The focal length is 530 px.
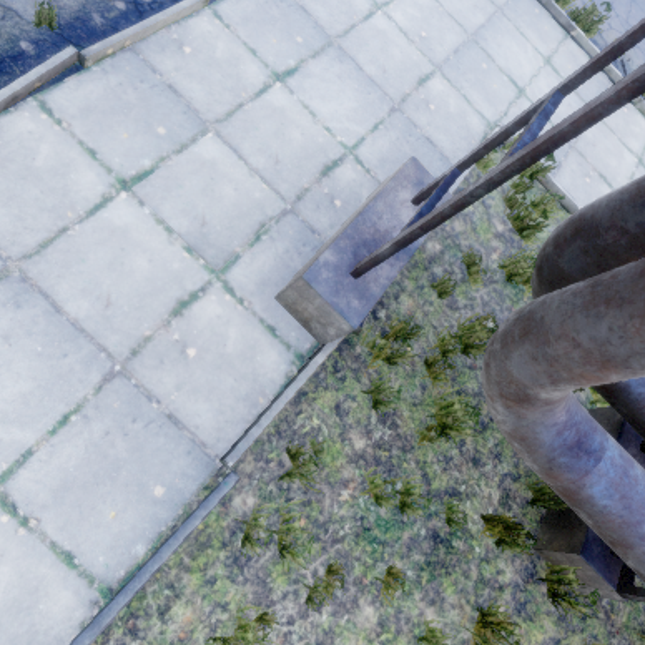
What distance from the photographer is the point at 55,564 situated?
11.2ft

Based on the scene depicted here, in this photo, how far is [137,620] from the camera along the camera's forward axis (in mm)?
3527

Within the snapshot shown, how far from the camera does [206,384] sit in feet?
13.3

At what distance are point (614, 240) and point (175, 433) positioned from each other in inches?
128

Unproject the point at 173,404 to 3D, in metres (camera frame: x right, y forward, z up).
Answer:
(-1.06, 3.90, -0.56)

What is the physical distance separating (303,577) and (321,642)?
0.42 meters

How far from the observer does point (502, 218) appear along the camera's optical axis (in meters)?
5.94

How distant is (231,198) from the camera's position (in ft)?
14.7

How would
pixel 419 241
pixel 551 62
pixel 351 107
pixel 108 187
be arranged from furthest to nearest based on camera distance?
pixel 551 62 > pixel 351 107 > pixel 419 241 > pixel 108 187

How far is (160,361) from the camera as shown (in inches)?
155

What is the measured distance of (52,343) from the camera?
3.64 m

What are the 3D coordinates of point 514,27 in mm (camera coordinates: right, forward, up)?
(2747, 7121, 4235)

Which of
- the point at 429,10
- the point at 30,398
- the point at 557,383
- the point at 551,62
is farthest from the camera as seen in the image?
the point at 551,62

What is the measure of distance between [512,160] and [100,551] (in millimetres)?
3356

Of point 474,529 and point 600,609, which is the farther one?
point 600,609

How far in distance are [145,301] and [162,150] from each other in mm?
1328

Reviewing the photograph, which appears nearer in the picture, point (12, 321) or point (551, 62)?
point (12, 321)

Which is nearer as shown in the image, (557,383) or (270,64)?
(557,383)

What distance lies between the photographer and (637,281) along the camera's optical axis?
2.60 m

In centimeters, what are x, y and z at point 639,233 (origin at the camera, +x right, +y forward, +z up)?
(200, 333, 58)

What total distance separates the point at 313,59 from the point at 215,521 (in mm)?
4424

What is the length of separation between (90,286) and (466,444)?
3424 mm

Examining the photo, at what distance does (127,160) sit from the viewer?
4163mm
